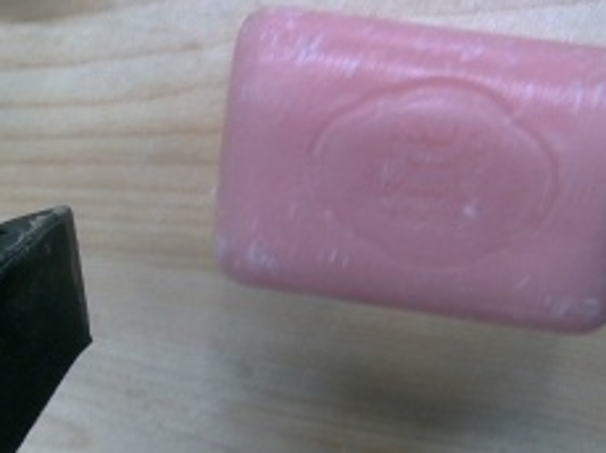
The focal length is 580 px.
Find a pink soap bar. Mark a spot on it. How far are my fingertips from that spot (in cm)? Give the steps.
Where the fingertips would meet: at (379, 241), depth ≈ 11.2 cm
Pink soap bar: at (438, 148), depth ≈ 9.9 cm
Forward = object depth − fingertip depth = 9.9 − 11.2 = -1.3 cm
Right of the fingertips ≈ 0.9 cm
Down from the fingertips ≈ -1.7 cm
Distance = √(forward² + right² + down²) = √((-1.3)² + 0.9² + (-1.7)²) = 2.3 cm
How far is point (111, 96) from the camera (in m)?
0.133
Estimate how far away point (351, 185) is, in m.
0.101
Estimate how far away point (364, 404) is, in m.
0.136
